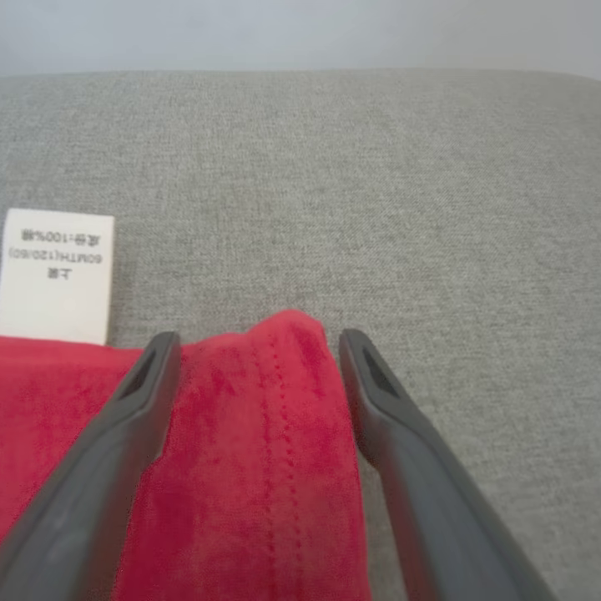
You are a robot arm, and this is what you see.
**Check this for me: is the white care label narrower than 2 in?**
yes

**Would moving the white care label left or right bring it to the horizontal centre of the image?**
right

